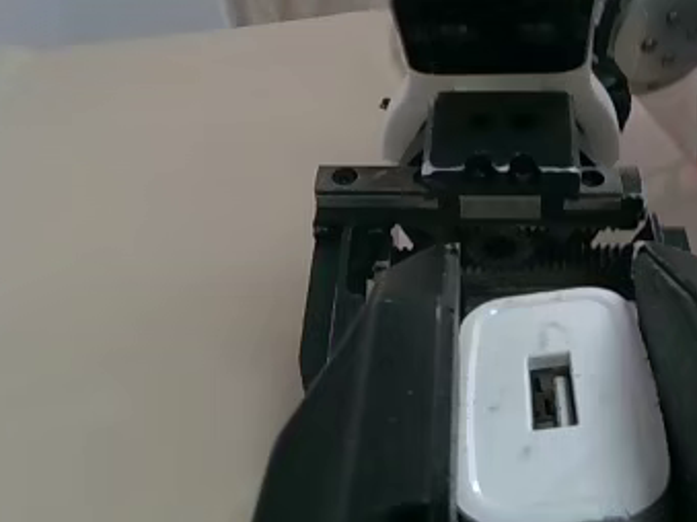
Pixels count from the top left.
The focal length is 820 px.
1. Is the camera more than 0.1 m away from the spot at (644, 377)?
No.
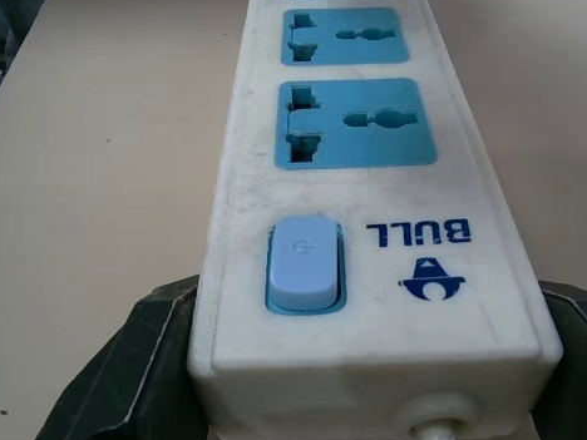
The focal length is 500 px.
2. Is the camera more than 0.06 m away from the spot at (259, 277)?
Yes.
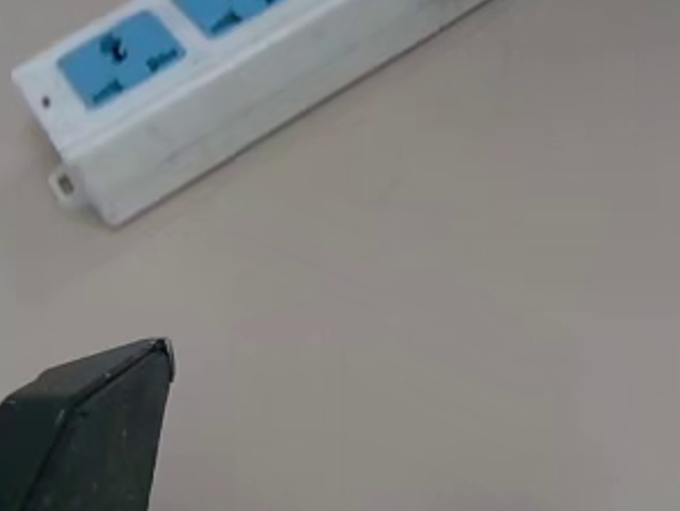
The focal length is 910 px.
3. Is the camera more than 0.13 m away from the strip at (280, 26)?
Yes.
